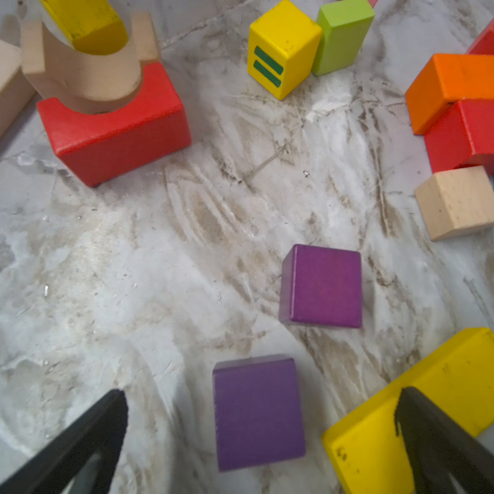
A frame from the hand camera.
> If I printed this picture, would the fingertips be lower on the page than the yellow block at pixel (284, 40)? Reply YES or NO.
YES
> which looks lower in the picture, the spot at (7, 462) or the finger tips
the spot at (7, 462)
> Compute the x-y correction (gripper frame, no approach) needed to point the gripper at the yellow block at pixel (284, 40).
0.9 centimeters to the right, then 11.2 centimeters up
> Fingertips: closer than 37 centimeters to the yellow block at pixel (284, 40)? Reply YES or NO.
YES
